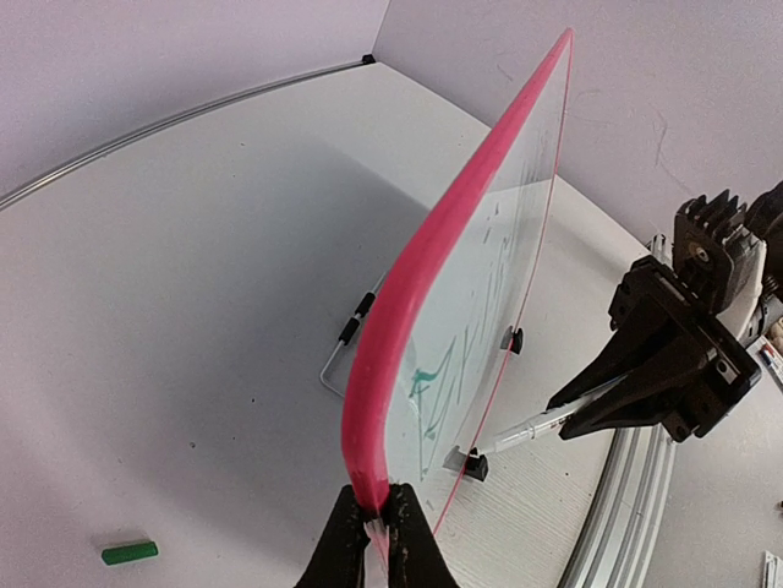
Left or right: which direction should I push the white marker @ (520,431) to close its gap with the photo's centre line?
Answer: left
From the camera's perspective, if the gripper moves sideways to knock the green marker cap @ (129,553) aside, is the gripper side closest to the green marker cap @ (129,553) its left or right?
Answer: left
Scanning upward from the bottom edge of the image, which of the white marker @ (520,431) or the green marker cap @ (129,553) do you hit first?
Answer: the green marker cap
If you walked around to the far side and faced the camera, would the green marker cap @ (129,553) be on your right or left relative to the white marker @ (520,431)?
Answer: right
